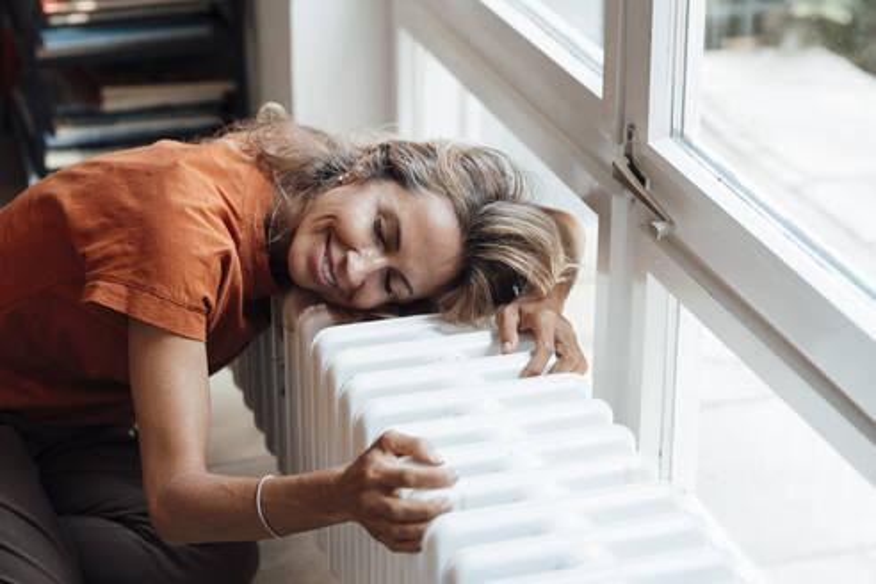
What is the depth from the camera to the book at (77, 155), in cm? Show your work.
Edges: (44, 154), (122, 149)
Actual size across the view ≈ 18.7 cm
Size in pixels = √((122 − 44)² + (154 − 149)²) = 78 px
Focal length ≈ 1180 px
Depth = focal length × actual size ÷ size in pixels = 1180 × 18.7 ÷ 78 = 282.9 cm
